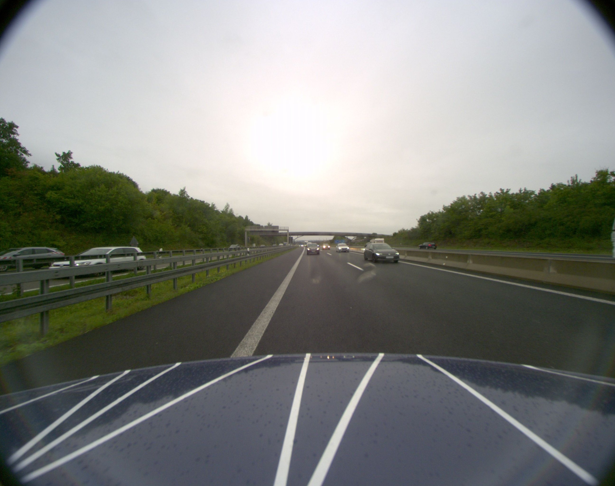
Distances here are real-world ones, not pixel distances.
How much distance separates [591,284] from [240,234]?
76.5m

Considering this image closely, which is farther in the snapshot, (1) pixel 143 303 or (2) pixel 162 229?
(2) pixel 162 229

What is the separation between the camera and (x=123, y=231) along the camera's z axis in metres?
34.2

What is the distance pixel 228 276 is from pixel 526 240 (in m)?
41.1

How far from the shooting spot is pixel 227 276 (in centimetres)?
1165

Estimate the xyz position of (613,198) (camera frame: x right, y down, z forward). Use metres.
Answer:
(36.08, -5.19, 25.36)

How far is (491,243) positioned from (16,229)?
61415mm

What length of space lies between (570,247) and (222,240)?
71556mm

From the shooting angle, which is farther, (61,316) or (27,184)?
(27,184)

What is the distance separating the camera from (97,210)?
28.2 meters

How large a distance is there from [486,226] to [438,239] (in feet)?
46.2

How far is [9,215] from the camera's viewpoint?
23.6 m

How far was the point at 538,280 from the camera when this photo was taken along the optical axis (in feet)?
23.9

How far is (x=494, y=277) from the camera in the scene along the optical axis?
8921mm

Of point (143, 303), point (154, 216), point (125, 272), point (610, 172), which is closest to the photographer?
point (125, 272)

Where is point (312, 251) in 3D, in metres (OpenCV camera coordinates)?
(0.75, 1.17, 30.72)

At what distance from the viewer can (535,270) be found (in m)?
7.51

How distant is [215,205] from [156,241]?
30277mm

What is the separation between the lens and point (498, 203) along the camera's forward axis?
38.5m

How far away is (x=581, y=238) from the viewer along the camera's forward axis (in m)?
25.2

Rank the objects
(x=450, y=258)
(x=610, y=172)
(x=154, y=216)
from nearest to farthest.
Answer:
(x=450, y=258)
(x=610, y=172)
(x=154, y=216)

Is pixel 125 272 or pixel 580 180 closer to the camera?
pixel 125 272

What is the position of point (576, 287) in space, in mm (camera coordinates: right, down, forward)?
(7814, 1307, 6238)
